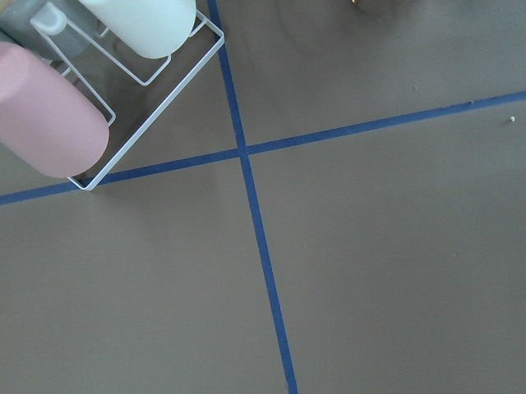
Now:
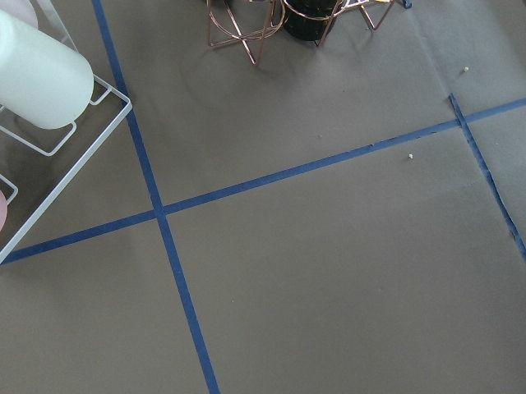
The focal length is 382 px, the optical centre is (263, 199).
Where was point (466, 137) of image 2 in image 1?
out of view
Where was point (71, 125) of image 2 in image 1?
[166, 57]
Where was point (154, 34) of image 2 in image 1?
out of view
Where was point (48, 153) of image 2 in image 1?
[144, 82]
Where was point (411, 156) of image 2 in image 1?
[513, 119]
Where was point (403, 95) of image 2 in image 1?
[515, 49]
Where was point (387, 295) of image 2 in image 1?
[462, 260]
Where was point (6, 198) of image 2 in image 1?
[107, 122]
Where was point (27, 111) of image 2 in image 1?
[134, 39]
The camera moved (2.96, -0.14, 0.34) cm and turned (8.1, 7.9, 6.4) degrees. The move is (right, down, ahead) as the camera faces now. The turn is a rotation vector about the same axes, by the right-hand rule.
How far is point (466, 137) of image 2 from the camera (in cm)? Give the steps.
Same point in image 1: out of view, so can't triangulate
Estimated depth ~ 49.7 cm
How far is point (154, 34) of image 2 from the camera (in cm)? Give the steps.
Same point in image 1: out of view, so can't triangulate
Estimated depth ~ 46.4 cm
